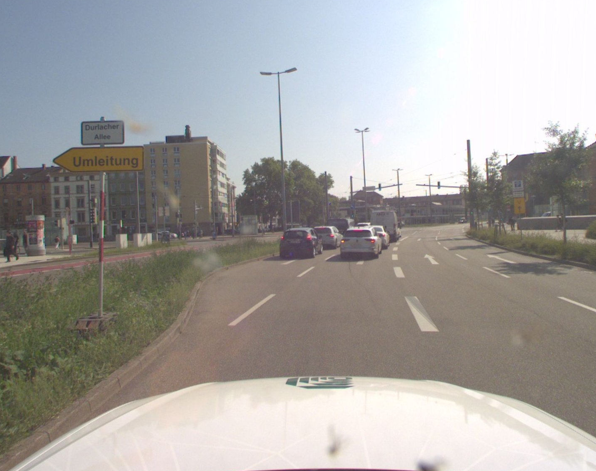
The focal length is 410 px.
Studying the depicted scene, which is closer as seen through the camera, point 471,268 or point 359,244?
point 471,268

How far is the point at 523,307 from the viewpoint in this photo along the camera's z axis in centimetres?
716

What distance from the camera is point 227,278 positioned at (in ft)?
40.1

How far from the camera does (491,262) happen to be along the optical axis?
1535 centimetres

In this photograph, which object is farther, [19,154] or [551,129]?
[551,129]

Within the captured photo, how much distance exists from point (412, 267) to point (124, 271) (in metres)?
9.31

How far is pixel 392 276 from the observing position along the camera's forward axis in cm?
1195

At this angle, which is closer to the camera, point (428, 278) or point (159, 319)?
point (159, 319)

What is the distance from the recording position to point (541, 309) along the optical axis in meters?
6.94

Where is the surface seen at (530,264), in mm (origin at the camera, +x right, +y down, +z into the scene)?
(8389, 1020, 14304)

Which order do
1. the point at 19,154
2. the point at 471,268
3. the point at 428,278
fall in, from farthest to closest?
the point at 471,268 > the point at 428,278 > the point at 19,154

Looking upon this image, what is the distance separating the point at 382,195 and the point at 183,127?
43816 mm

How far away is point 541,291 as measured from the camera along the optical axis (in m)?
8.68

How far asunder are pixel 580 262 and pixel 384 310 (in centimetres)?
1016

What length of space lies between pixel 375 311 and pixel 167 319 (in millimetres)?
3422

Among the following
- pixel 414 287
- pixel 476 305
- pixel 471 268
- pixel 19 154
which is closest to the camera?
pixel 19 154

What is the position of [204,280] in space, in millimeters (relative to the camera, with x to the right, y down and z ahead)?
(-2536, 1212, 11294)

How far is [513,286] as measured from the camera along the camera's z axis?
9549 millimetres

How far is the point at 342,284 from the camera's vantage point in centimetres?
1059

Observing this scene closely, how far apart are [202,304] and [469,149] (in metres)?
44.9

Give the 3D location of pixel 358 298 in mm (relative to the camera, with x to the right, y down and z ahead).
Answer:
(1279, 1292, 8450)

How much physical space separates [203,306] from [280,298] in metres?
1.64

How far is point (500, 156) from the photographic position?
2733 centimetres
